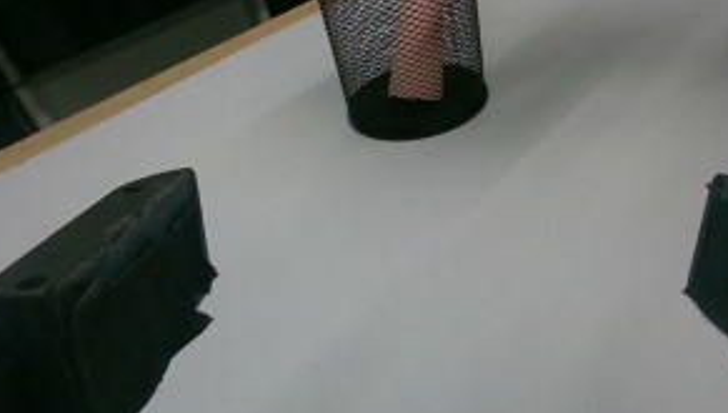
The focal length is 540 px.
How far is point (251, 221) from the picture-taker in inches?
10.52

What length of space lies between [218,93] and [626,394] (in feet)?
1.113

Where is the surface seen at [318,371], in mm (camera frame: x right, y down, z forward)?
(-15, 57, 187)

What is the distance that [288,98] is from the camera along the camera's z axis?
370 millimetres

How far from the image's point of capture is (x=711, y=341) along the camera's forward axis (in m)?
0.158

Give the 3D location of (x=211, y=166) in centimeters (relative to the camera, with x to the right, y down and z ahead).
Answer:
(-8.7, -2.3, 32.1)

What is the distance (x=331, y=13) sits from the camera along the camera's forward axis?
0.269m

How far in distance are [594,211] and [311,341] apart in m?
0.124

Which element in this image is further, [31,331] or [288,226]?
[288,226]

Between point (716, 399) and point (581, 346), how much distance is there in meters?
0.040

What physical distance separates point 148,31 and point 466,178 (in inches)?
67.24

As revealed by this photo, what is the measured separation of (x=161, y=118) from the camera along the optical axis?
392 mm

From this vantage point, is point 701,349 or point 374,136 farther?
point 374,136

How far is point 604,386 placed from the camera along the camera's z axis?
6.14 inches

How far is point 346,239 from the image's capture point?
24.0 cm

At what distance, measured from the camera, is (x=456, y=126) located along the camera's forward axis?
0.293 metres

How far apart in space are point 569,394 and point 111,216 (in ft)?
0.443

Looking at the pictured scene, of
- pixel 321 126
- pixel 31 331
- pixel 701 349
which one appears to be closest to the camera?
pixel 31 331

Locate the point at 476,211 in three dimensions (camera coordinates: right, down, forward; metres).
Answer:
(0.049, 0.002, 0.233)

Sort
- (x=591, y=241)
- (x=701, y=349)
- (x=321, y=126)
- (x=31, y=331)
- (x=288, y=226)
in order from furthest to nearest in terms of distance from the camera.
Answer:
(x=321, y=126)
(x=288, y=226)
(x=591, y=241)
(x=701, y=349)
(x=31, y=331)

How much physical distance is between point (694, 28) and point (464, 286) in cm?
25.0

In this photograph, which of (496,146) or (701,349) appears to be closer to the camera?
(701,349)

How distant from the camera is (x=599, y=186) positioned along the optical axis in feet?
0.744
